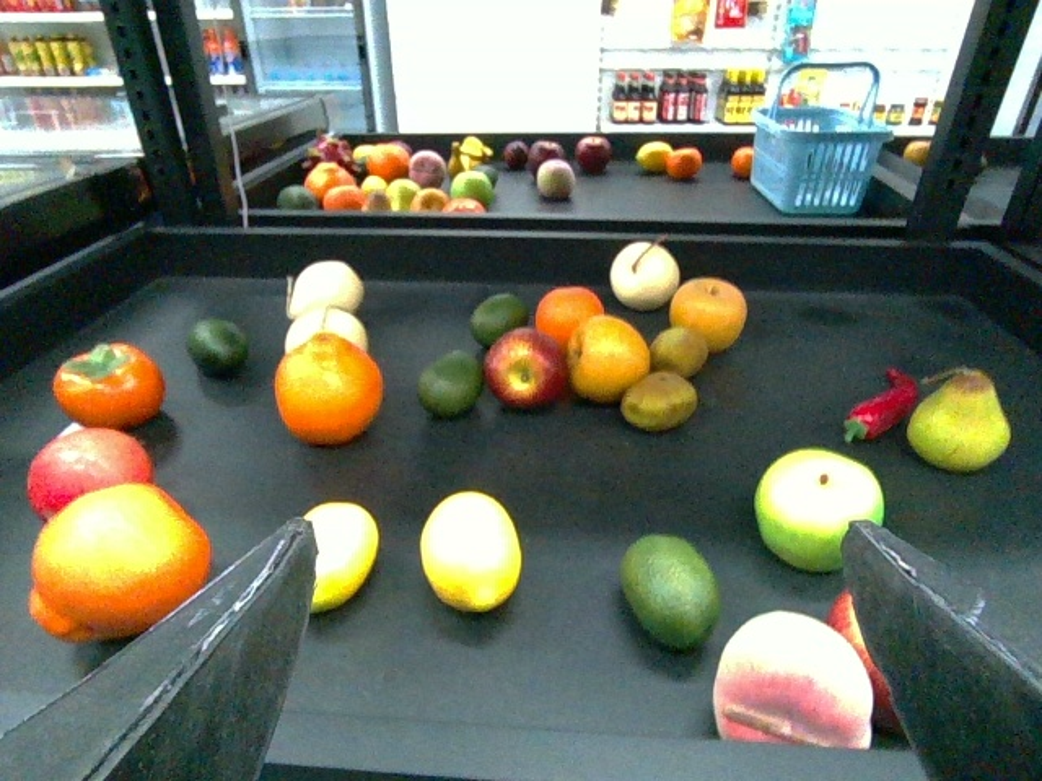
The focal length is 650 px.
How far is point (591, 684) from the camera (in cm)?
39.7
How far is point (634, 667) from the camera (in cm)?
40.6
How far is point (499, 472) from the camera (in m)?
0.59
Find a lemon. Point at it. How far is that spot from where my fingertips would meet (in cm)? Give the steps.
Where the fingertips would meet: at (571, 543), depth ≈ 10.0 cm
Lemon: at (471, 550), depth ≈ 42.7 cm
Forward = object depth - fingertip depth = 42.7 - 10.0 = 32.7 cm
Right of the fingertips ≈ -4.0 cm
Down from the fingertips ≈ 7.8 cm
Straight-line distance = √(forward² + right² + down²) = √(32.7² + (-4.0)² + 7.8²) = 33.9 cm
